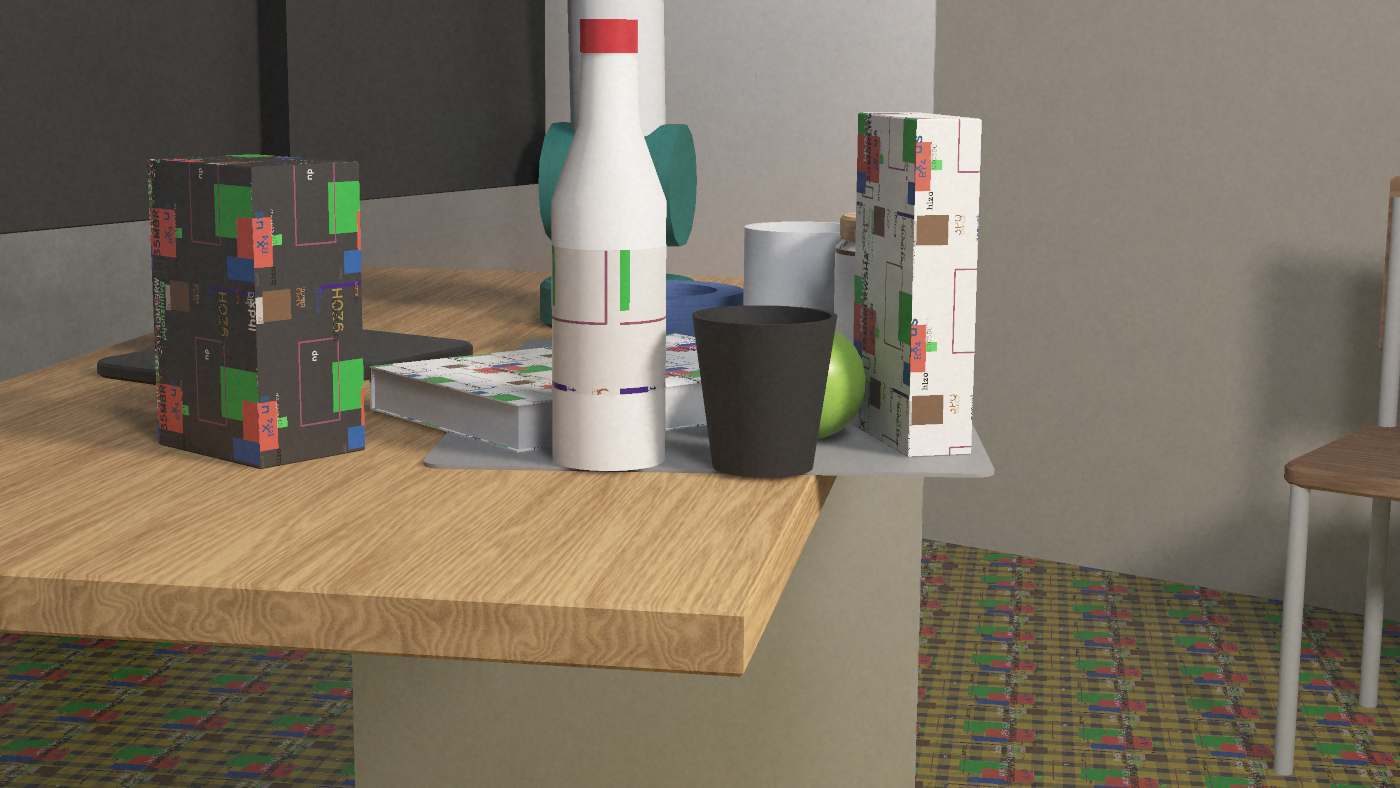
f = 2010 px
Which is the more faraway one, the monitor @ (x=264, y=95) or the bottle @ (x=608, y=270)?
monitor
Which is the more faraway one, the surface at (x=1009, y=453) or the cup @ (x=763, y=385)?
surface at (x=1009, y=453)
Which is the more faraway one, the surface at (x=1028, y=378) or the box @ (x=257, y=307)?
surface at (x=1028, y=378)
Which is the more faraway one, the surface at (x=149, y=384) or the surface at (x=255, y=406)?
surface at (x=149, y=384)
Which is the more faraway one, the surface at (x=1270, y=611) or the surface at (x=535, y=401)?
surface at (x=1270, y=611)
